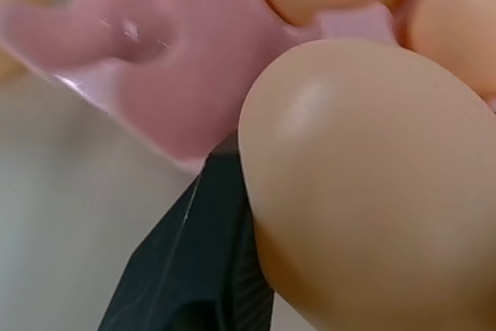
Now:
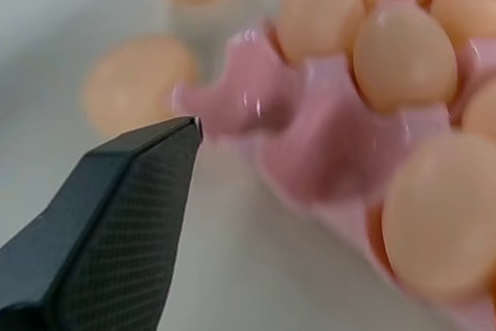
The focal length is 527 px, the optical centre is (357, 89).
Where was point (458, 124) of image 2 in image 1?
[403, 33]
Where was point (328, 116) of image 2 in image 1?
[222, 34]
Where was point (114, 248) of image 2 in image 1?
on the gripper
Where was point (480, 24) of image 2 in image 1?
out of view
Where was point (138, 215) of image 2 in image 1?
on the gripper
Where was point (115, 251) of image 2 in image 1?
on the gripper
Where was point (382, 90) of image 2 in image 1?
out of view
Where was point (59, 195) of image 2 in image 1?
on the gripper
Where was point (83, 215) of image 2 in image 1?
on the gripper
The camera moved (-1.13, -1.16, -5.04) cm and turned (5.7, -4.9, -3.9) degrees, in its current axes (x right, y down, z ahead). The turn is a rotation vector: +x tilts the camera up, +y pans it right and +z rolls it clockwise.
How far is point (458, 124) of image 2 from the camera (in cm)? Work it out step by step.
Match in image 1: (403, 33)
Lens distortion: small
Corrected for the turn = (403, 33) rotated by (-5.7, 4.9, 3.9) degrees = (450, 90)
Disparity in y = 90 - 124 = -34 px
Pixels from centre = 90 - 89 = 1 px
Depth = (focal length * move down - pixels from centre * move ahead) / disparity = (527 * (-1.16) - 1 * (-5.04)) / (-34) = (-611.32 - (-5.04)) / (-34) = -606.28 / (-34) = 17.8 cm
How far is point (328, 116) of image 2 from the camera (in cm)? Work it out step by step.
Match in image 1: (222, 34)
Lens distortion: small
Corrected for the turn = (222, 34) rotated by (-5.7, 4.9, 3.9) degrees = (272, 80)
Disparity in x = 272 - 328 = -56 px
Pixels from centre = 272 - 357 = -85 px
Depth = (focal length * move right - pixels from centre * move ahead) / disparity = (527 * (-1.13) - (-85) * (-5.04)) / (-56) = (-595.51 - 428.4) / (-56) = -1023.91 / (-56) = 18.3 cm
